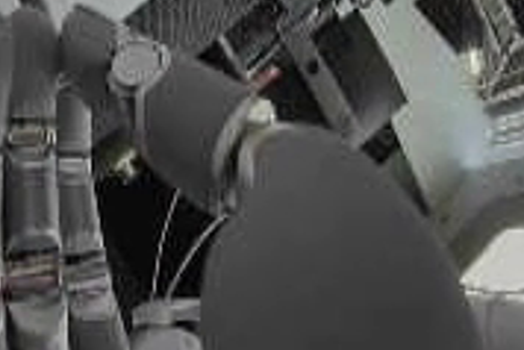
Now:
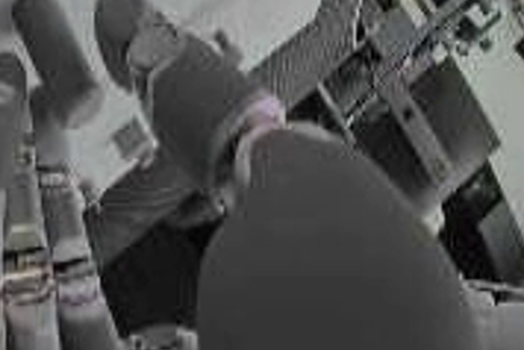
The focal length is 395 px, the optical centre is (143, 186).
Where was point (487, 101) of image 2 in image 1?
[394, 57]
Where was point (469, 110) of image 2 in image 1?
[376, 65]
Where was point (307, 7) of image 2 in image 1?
out of view
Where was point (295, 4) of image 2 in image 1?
out of view
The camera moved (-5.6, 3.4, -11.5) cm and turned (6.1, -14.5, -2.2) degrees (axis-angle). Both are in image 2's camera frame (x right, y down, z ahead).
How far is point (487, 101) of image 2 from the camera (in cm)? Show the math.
In image 1: (394, 57)
Lens distortion: too large to triangulate
Depth by eye ≈ 237.7 cm
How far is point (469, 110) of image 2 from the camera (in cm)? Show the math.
In image 1: (376, 65)
Lens distortion: too large to triangulate
Depth by eye ≈ 102.9 cm
